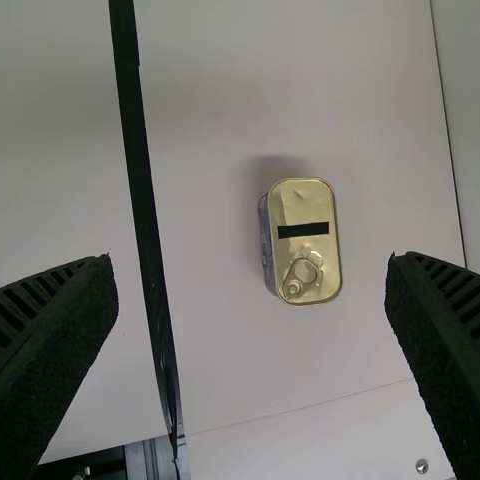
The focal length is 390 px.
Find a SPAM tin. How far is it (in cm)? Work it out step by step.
Pixel: (304, 215)
Opposite edges: (292, 178), (305, 304)
Span in the image = sqrt((305 - 292)^2 + (304 - 178)^2) = 127 px
Physical span ≈ 9.9 cm
Distance from the camera = focal length * physical span / span in the image = 390 * 9.9 / 127 = 30.4 cm
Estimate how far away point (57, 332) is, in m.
0.082
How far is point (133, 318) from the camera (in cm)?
31.6
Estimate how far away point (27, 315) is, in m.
0.087
